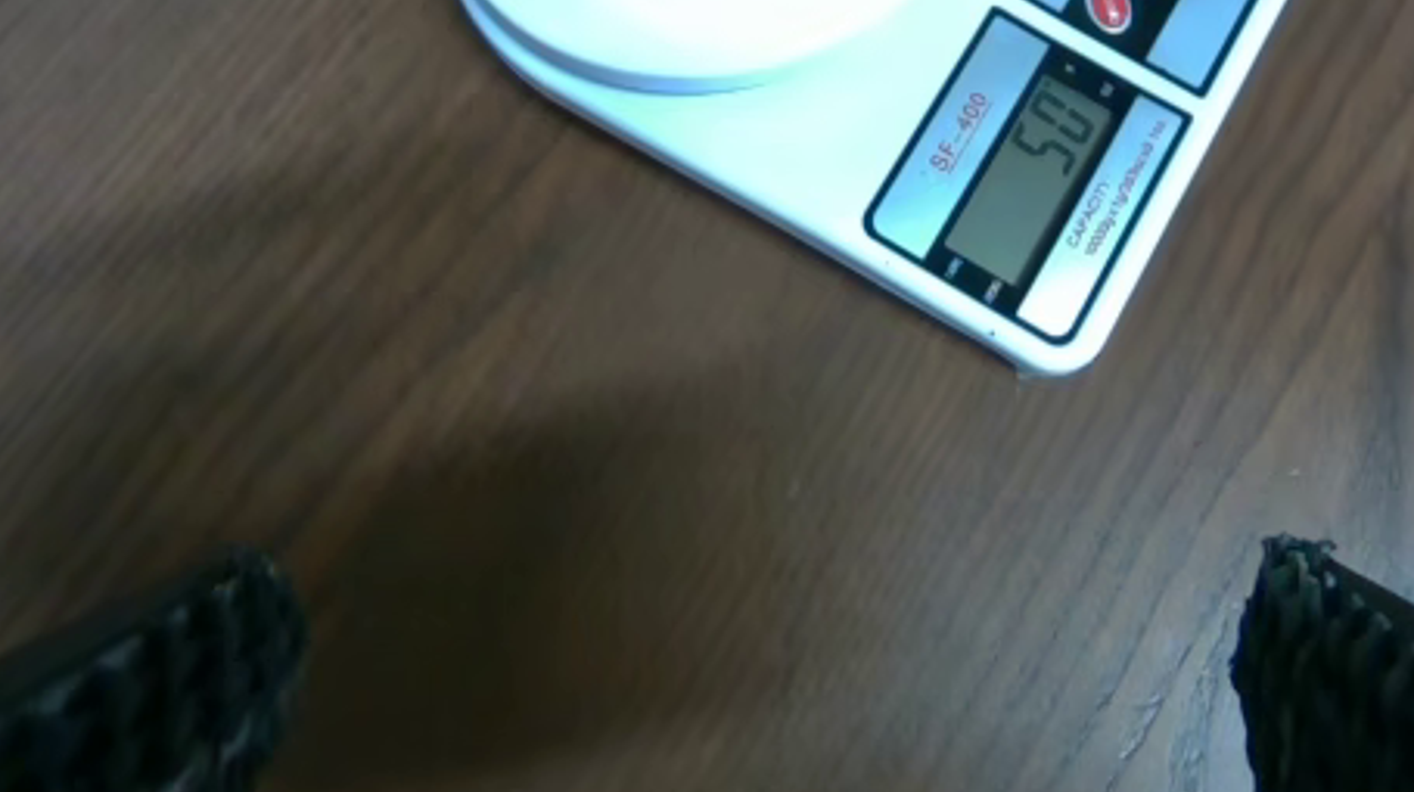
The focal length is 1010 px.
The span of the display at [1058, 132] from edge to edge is 2.0 cm.
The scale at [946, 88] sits 24.7 cm from the camera.
